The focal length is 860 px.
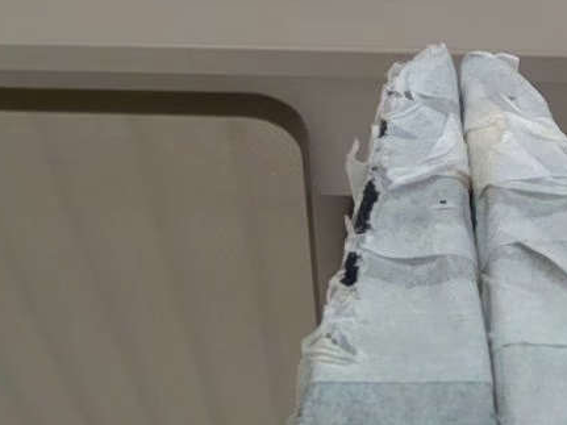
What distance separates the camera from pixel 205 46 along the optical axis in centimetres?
36.0

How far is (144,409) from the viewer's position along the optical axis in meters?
0.587

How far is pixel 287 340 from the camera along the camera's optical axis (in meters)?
0.508

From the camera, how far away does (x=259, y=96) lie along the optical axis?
0.385 m

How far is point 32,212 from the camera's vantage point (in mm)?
446

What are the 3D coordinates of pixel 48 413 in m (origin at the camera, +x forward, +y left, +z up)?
(0.605, 0.153, -0.133)

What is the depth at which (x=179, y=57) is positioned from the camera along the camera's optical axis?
36.5 centimetres

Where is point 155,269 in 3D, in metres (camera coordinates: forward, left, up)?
(0.470, 0.066, -0.029)

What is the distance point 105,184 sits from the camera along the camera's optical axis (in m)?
0.425

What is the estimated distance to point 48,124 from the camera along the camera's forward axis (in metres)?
0.399

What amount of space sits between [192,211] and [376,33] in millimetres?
134

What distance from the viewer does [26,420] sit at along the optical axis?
61.5 cm

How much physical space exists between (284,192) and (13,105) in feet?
0.421

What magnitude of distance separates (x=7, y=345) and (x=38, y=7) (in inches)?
9.32

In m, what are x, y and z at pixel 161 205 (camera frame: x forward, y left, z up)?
(0.431, 0.058, 0.004)
